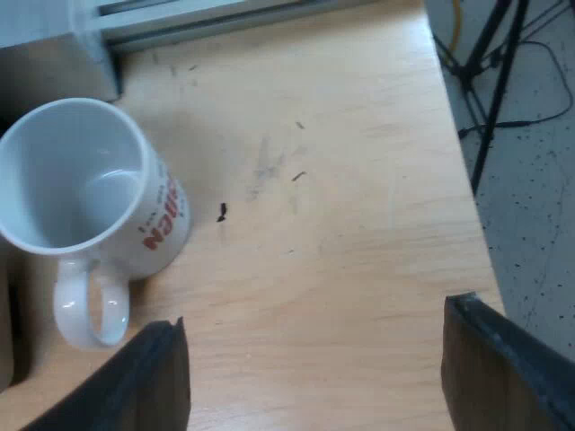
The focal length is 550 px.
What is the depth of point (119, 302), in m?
0.326
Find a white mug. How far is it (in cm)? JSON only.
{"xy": [85, 193], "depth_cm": 35.2}
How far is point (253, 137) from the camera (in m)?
0.374
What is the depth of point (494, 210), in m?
1.138
